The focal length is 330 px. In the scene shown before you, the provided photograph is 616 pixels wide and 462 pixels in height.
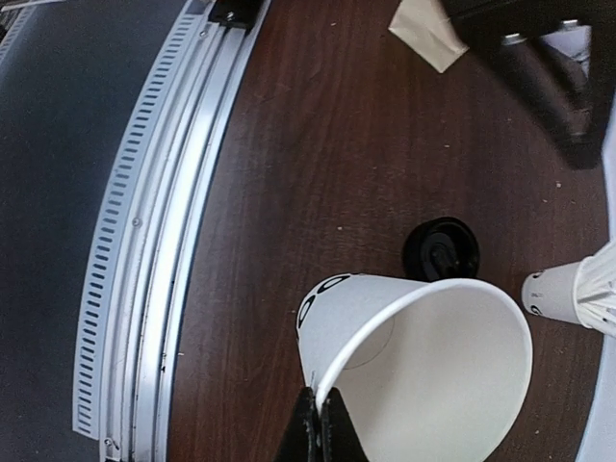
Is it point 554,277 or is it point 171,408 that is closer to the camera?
point 171,408

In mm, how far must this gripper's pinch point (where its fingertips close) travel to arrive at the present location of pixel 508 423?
76

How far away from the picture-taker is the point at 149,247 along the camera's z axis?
0.34 meters

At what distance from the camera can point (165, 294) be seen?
0.33 meters

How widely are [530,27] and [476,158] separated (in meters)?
0.38

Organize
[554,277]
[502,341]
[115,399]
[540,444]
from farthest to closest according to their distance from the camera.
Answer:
[540,444] > [554,277] > [115,399] > [502,341]

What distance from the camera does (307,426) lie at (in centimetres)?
7.0

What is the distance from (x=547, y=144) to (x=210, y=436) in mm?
663

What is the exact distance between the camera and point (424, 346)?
158 mm

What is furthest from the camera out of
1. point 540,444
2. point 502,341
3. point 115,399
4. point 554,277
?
point 540,444

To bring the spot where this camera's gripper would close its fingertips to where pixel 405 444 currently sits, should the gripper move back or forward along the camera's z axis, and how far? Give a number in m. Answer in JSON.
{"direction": "forward", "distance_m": 0.028}

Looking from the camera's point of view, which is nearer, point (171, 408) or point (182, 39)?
point (171, 408)

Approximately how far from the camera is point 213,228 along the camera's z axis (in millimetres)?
351

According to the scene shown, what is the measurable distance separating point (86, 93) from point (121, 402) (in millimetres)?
402

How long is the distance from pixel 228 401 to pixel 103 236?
9.33 inches

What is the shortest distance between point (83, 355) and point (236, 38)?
0.46 metres

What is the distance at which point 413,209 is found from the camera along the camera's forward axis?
0.39 metres

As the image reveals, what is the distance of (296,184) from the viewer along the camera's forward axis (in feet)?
1.22

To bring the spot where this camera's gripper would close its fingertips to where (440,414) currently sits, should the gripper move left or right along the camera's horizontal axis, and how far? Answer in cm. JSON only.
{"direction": "right", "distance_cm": 5.7}

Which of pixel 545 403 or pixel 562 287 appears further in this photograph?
pixel 545 403

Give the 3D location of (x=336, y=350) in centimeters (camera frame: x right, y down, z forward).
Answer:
(0.6, 3.4, 8.6)

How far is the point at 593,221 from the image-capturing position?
0.45 meters

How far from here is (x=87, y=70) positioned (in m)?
0.35

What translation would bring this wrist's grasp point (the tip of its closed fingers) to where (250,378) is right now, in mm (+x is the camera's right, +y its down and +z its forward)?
(-70, 110, 237)

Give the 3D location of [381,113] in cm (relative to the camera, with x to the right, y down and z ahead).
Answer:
(9.0, -15.2, 40.6)

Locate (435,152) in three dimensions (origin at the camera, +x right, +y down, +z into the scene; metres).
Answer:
(0.164, -0.102, 0.409)
